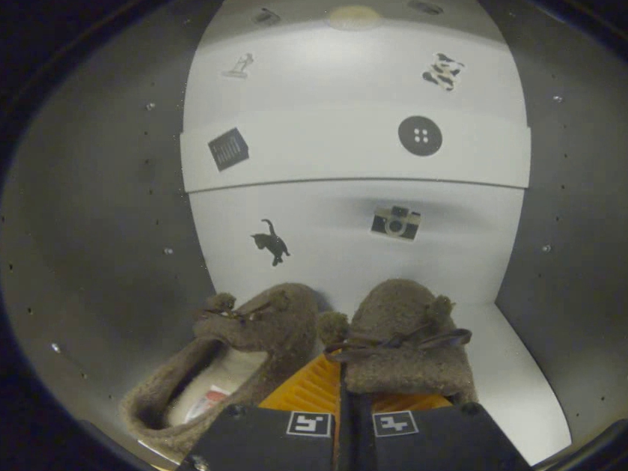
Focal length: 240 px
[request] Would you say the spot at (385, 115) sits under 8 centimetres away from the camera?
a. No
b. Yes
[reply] a
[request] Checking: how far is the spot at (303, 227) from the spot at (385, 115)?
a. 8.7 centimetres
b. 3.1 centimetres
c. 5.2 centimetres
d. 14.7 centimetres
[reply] d
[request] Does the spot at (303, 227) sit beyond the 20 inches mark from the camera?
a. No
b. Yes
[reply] a
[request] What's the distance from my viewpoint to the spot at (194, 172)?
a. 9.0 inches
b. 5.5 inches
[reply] a
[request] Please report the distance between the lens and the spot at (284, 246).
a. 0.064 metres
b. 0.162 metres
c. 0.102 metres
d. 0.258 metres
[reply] d
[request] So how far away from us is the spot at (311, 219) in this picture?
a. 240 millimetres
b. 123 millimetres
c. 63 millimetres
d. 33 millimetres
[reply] a
